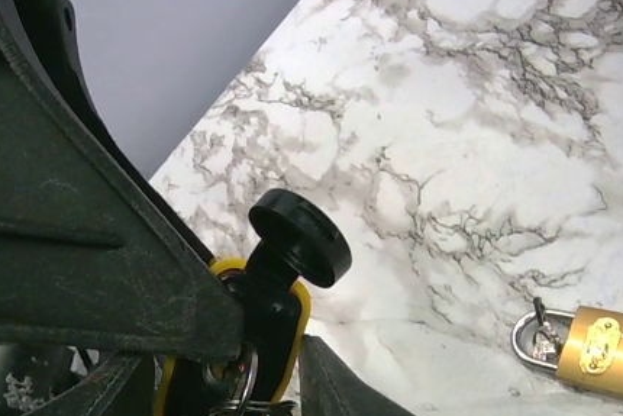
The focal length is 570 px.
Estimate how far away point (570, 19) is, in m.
0.35
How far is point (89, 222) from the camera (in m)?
0.12
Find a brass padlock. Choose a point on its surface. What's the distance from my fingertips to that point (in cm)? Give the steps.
Where the fingertips would meet: at (226, 352), depth: about 14.9 cm
Brass padlock: at (601, 357), depth: about 24.4 cm
Forward = object depth - fingertip depth = 24.4 - 14.9 = 9.5 cm
Right of the fingertips: about 15.8 cm
Down from the fingertips: about 1.5 cm
Total distance = sqrt(forward^2 + right^2 + down^2) = sqrt(9.5^2 + 15.8^2 + 1.5^2) = 18.5 cm
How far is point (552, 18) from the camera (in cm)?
35.9
